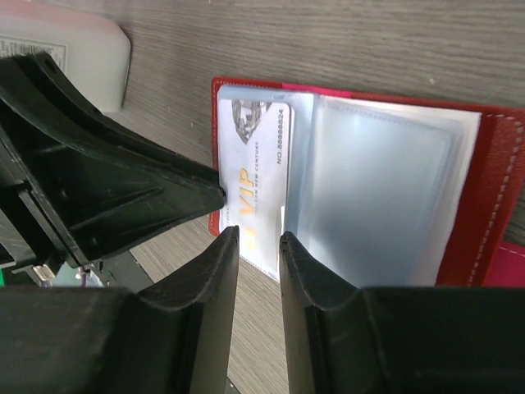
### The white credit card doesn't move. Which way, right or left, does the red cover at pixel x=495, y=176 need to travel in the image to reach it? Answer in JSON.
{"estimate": "left"}

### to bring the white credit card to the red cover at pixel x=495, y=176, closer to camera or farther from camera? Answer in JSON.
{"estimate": "closer"}

